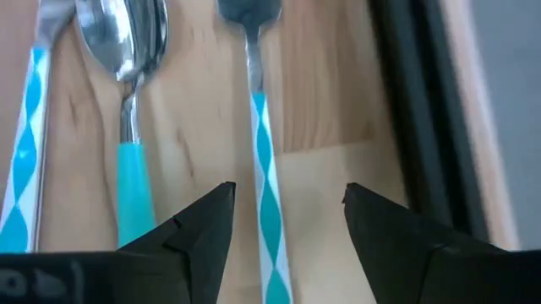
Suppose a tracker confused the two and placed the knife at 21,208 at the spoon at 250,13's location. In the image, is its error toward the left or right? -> right
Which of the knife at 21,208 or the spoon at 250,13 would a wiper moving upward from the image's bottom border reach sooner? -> the knife
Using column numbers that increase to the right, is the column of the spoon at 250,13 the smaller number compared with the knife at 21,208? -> no
